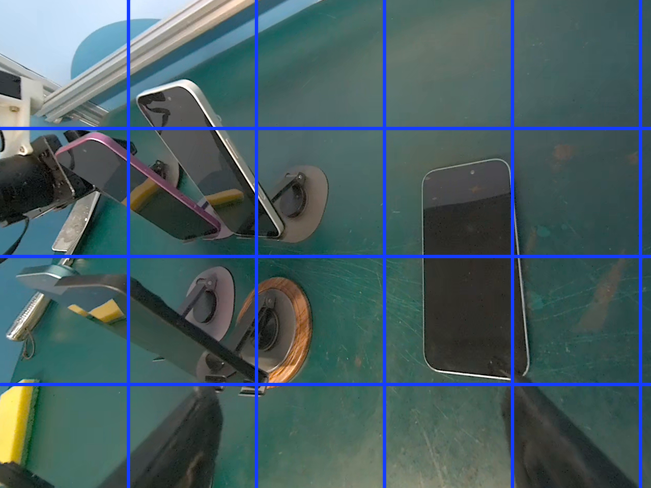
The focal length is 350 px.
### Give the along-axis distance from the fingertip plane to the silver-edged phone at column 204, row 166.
21.5 centimetres

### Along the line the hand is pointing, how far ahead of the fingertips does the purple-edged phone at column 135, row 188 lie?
24.2 centimetres

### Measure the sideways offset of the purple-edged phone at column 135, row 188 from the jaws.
left: 20.7 centimetres

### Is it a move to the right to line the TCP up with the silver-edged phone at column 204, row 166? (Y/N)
N

